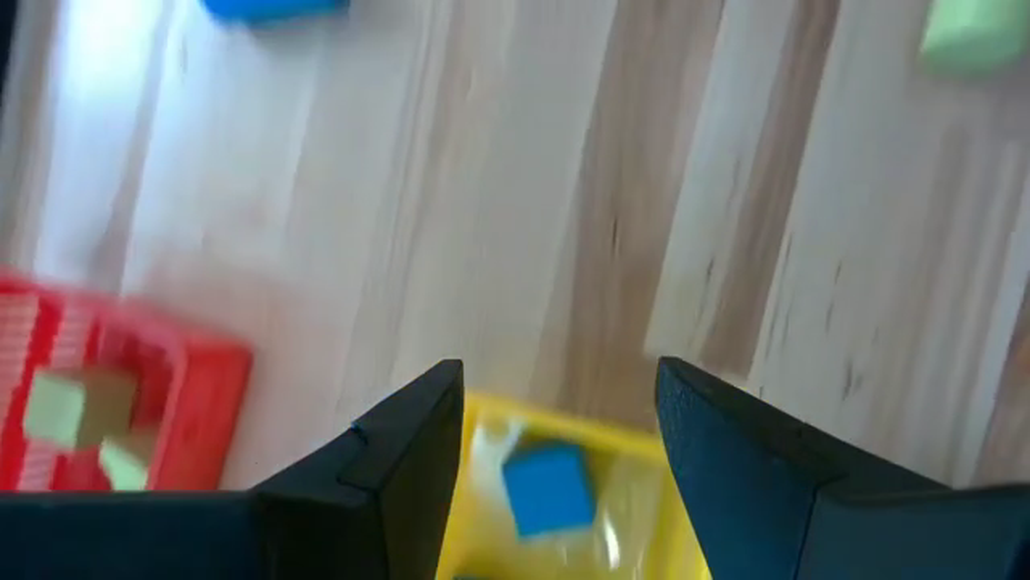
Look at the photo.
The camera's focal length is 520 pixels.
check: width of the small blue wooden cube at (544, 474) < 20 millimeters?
No.
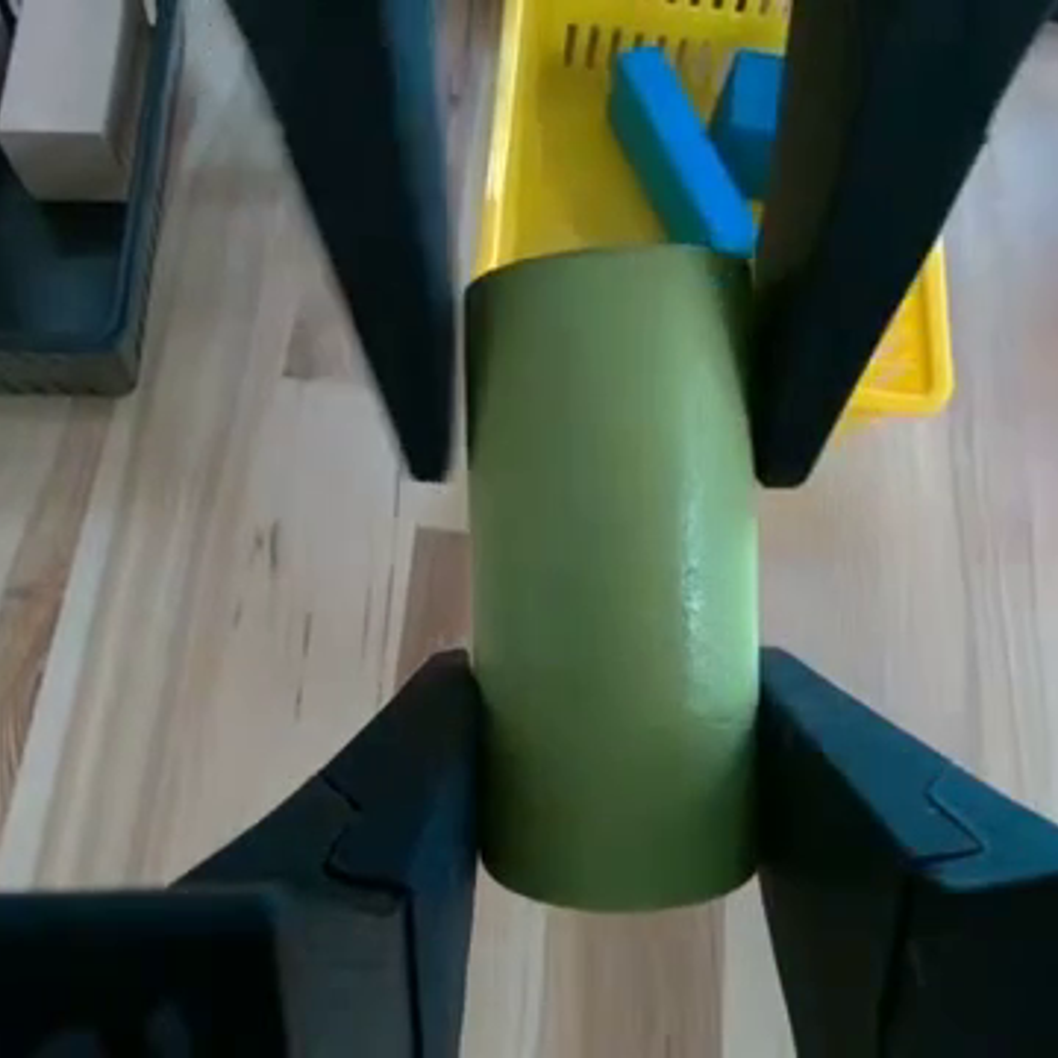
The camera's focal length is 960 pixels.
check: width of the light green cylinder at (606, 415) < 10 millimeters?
No.
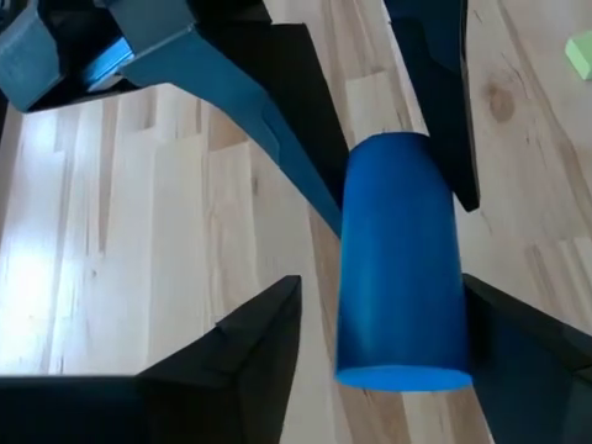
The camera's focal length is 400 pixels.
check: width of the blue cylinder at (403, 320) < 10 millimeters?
No.
